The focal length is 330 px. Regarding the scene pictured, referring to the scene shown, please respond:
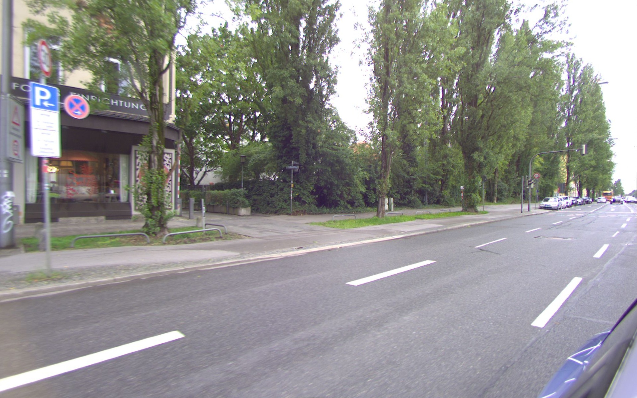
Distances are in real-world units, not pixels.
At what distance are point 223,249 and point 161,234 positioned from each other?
348cm

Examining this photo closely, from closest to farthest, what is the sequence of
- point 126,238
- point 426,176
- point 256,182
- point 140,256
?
point 140,256 < point 126,238 < point 256,182 < point 426,176

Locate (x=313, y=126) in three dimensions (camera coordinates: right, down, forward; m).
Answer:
(-0.05, -3.65, 18.30)

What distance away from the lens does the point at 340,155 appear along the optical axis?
2177 centimetres

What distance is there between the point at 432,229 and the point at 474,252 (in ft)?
19.2

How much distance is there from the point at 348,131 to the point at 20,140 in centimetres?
1947

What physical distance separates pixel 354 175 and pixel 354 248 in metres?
15.9

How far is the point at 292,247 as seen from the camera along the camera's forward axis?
374 inches

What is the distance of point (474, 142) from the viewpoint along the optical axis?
25734mm

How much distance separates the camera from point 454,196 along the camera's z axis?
1641 inches

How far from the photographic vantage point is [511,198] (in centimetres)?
5177

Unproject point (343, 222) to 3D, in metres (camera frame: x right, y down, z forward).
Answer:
(1.48, 1.34, 16.91)

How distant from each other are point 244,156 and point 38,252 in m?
17.9

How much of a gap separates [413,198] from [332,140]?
37.8 feet

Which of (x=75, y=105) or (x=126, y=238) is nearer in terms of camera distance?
(x=75, y=105)

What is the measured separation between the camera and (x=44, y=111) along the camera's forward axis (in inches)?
226

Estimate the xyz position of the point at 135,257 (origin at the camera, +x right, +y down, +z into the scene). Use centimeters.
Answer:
(-410, 138, 757)

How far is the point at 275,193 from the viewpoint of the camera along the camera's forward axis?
22521 mm

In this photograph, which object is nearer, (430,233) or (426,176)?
(430,233)

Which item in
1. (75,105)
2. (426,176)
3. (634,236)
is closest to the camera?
(75,105)

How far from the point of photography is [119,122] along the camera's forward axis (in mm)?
14166

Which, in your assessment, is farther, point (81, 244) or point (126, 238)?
point (126, 238)

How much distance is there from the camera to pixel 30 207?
1345 cm
